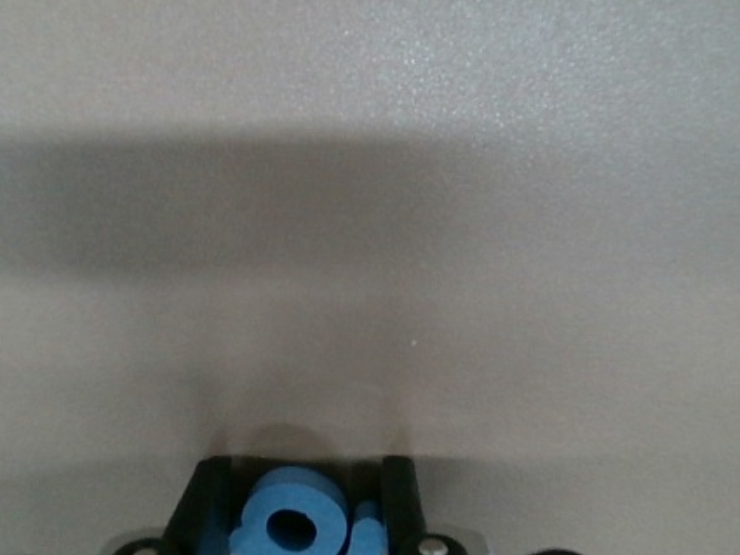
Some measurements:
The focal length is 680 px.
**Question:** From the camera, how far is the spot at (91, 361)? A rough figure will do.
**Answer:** 148 mm

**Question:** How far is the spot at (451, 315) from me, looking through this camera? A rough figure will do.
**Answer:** 147 mm

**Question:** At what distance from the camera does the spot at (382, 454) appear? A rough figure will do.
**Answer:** 154 mm

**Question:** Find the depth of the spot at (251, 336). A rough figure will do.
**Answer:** 148 mm

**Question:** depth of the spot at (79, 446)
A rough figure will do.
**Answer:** 152 mm

